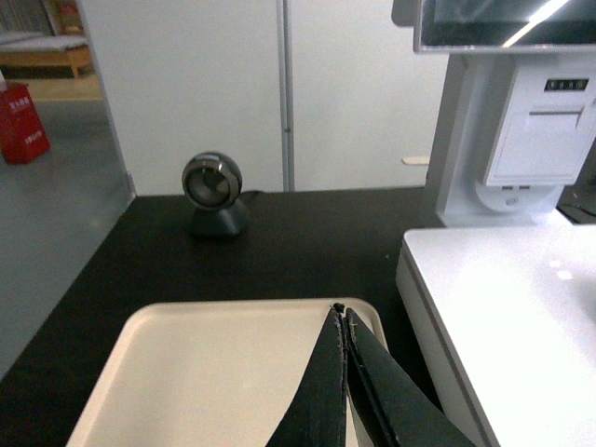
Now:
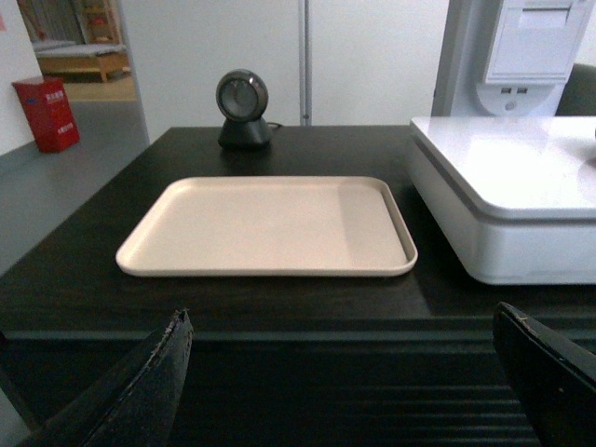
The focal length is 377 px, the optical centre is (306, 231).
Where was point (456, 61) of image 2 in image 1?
[453, 154]
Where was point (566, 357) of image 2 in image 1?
on the gripper
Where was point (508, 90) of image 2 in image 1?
[510, 187]
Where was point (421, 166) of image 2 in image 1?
[416, 306]
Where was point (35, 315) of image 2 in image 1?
out of view
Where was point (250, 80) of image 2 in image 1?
[220, 167]
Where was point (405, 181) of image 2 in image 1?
[397, 295]
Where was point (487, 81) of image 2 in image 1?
[488, 183]
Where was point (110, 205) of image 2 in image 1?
[59, 348]
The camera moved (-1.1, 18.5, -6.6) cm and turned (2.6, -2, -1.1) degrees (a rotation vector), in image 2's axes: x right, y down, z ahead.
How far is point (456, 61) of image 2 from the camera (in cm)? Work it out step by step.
Match in image 1: (453, 154)
Lens distortion: small
Corrected for the turn = (453, 154) rotated by (-2.6, 2, 1.1) degrees = (468, 174)
Shift in y = 174 − 61 = 113 px
Pixels from centre = 174 − 231 = -57 px
Depth = (focal length × move down − pixels from centre × move ahead) ÷ shift = (377 × 18.5 − (-57) × (-6.6)) ÷ 113 = (6974.5 − 376.2) ÷ 113 = 6598.3 ÷ 113 = 58.4 cm
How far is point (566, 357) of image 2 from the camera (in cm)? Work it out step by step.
Match in image 1: it moves with the camera, so can't triangulate
Depth ≈ 7.7 cm
